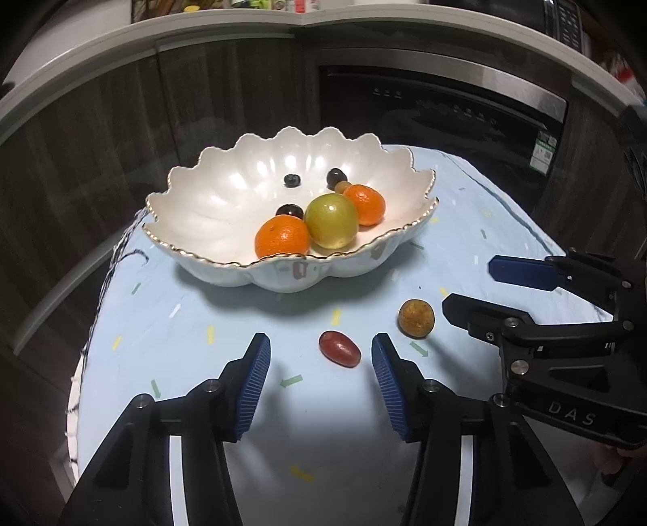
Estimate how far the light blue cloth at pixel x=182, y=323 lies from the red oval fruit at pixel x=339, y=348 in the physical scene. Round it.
13 cm

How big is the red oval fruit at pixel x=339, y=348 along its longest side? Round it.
3 cm

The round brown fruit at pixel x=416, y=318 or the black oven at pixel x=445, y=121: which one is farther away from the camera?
The black oven

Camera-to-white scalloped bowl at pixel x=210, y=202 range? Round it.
27 cm

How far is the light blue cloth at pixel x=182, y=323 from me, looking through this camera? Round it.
18 cm

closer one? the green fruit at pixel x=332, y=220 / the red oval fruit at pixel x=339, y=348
The red oval fruit

